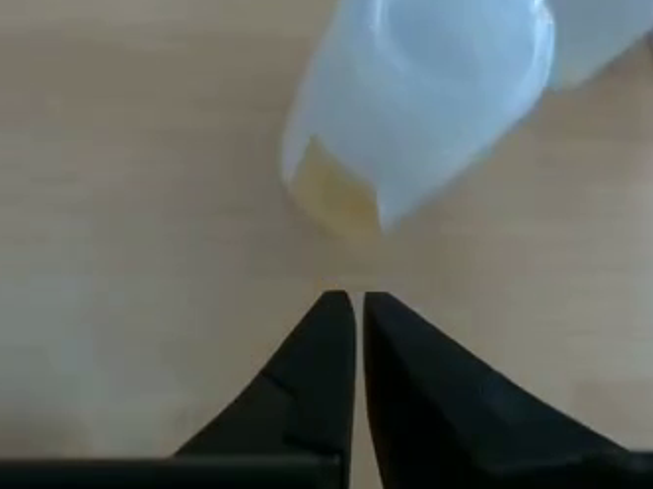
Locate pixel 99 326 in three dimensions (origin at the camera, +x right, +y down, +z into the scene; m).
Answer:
(-0.045, 0.016, 0.127)

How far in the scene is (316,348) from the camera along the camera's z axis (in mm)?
83

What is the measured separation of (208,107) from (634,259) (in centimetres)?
10.7

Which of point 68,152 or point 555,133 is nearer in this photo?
point 68,152

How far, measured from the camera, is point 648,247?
0.157 m

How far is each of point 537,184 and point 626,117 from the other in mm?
33

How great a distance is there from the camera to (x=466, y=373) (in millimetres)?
75

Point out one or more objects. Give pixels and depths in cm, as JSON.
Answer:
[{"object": "small white-capped bottle", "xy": [417, 71], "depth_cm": 8.9}]

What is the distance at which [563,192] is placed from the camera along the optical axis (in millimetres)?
155

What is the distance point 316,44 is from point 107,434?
0.097 metres

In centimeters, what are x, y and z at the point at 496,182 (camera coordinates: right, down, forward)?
(4.0, -1.5, 15.2)

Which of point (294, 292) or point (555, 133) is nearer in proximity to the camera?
point (294, 292)

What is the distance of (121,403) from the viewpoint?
0.125m

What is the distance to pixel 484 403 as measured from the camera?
6.8 centimetres

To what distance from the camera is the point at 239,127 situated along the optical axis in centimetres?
14.2

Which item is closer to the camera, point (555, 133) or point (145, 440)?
point (145, 440)

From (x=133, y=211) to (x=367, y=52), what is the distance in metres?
0.066

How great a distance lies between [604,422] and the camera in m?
0.144
